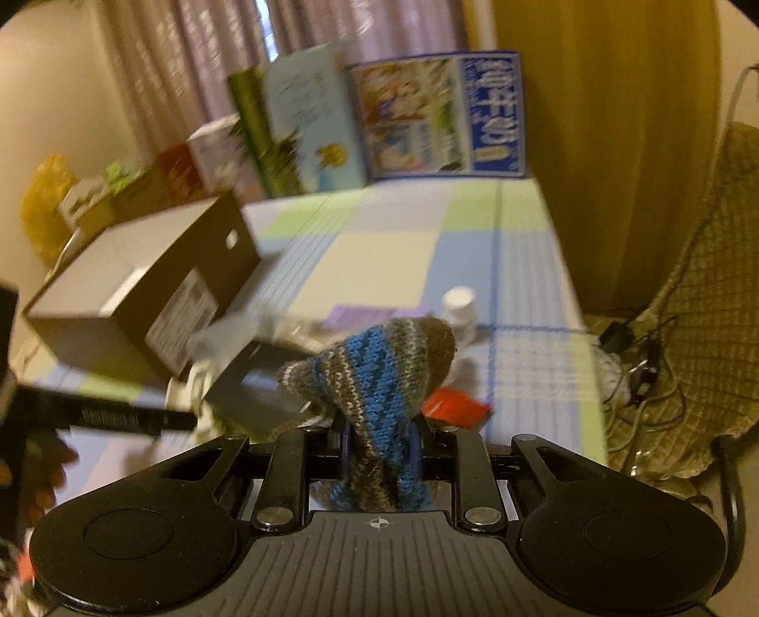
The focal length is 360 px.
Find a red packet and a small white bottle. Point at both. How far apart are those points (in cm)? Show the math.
Red packet: pixel (449, 406), depth ≈ 23.5 cm
Small white bottle: pixel (459, 313), depth ≈ 28.7 cm
Difference across the image ≈ 6.7 cm
Depth difference = 28.7 - 23.5 = 5.2 cm
Distance = sqrt(difference across the image^2 + depth difference^2) = sqrt(6.7^2 + 5.2^2) = 8.5 cm
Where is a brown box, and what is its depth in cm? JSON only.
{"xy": [119, 313], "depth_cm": 25.7}
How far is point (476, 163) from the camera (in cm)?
54.0
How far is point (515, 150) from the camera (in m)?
0.50
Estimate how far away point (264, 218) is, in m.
0.59
